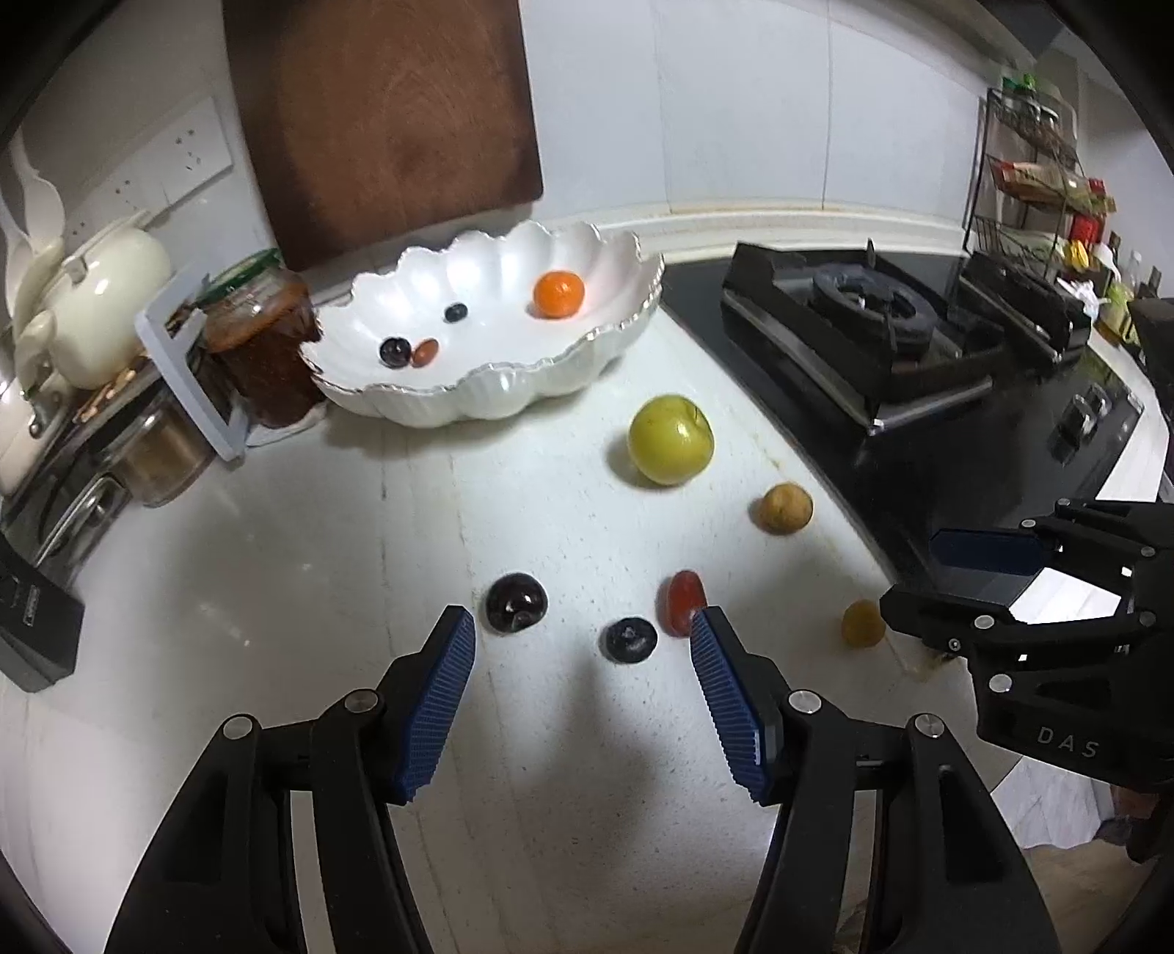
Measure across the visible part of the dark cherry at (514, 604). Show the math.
Physical span ≈ 2.6 cm
Edge pixels: (500, 577), (526, 628)
Span in the image = sqrt((526 - 500)^2 + (628 - 577)^2) = 57 px
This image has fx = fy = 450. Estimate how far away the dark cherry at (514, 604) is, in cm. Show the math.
Distance = focal length * physical span / span in the image = 450 * 2.6 / 57 = 20.5 cm
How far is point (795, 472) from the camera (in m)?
0.252
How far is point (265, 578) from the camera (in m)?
0.241
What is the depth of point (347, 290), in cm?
40.6
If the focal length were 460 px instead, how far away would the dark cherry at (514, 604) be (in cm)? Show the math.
Distance = focal length * physical span / span in the image = 460 * 2.6 / 57 = 21.0 cm
